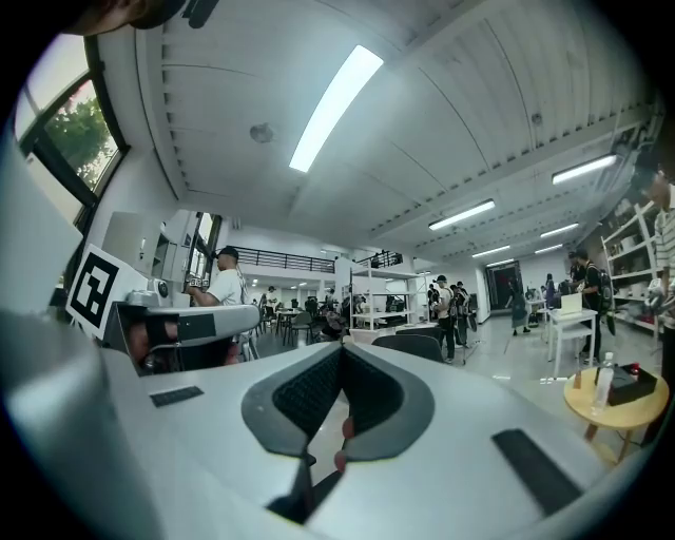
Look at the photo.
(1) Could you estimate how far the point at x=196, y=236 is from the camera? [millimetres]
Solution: It's 3539 mm away.
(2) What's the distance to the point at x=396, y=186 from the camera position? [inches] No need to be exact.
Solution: 86 in from the camera.
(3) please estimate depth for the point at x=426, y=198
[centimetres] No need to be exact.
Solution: Its depth is about 243 cm.
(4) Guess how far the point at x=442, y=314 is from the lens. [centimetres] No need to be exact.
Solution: Roughly 239 cm from the viewpoint.
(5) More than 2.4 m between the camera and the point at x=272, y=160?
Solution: no
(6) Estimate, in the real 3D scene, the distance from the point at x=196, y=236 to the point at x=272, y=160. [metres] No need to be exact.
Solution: Estimated: 3.74 m.
